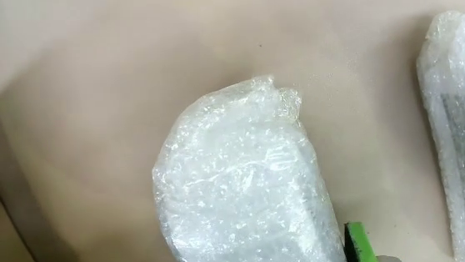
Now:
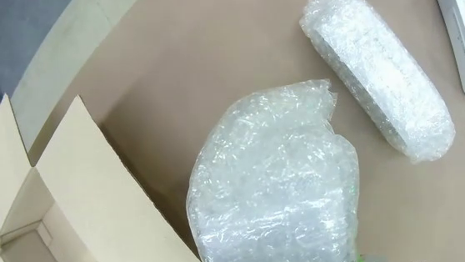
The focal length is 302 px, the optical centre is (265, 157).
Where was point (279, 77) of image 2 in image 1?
[332, 114]
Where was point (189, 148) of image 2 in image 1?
[123, 191]
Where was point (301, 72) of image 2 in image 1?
[374, 117]
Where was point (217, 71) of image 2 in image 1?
[211, 62]
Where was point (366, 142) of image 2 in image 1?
[423, 252]
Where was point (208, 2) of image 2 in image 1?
out of view
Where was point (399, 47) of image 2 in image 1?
out of view
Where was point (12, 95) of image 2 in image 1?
out of view
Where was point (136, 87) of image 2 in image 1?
[50, 50]
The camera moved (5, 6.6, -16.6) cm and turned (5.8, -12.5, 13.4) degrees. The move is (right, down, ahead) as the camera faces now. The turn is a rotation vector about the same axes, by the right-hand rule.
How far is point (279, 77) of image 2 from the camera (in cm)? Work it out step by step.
Same point in image 1: (332, 114)
Lens distortion: small
Corrected for the turn = (332, 114) rotated by (-5.8, 12.5, -13.4) degrees = (395, 120)
Shift in x = 395 - 279 = 116 px
Pixels from centre = 395 - 265 = 130 px
Depth = (focal length * move right - pixels from centre * move ahead) / shift = (302 * 5 - 130 * (-16.6)) / 116 = (1510 - (-2158)) / 116 = 3668 / 116 = 31.6 cm
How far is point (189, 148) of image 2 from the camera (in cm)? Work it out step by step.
Same point in image 1: (123, 191)
Lens distortion: too large to triangulate
Depth ≈ 35.2 cm
